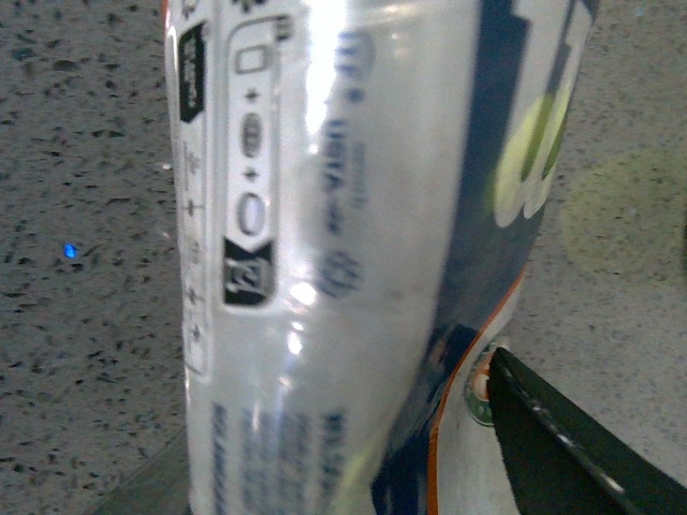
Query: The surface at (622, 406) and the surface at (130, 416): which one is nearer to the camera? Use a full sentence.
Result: Looking at the surface at (622, 406) and the surface at (130, 416), what sits nearer the lens is the surface at (130, 416).
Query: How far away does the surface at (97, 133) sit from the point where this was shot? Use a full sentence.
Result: The range from the camera to the surface at (97, 133) is 9.4 centimetres.
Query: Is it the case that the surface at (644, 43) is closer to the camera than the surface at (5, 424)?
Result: No
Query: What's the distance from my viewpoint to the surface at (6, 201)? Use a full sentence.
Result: Along the camera's viewing axis, the surface at (6, 201) is 9.0 centimetres out.
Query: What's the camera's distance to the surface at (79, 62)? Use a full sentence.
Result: The z-distance from the camera to the surface at (79, 62) is 9.1 centimetres.
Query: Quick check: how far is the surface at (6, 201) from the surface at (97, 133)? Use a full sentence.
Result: The direct distance between the surface at (6, 201) and the surface at (97, 133) works out to 2.3 centimetres.
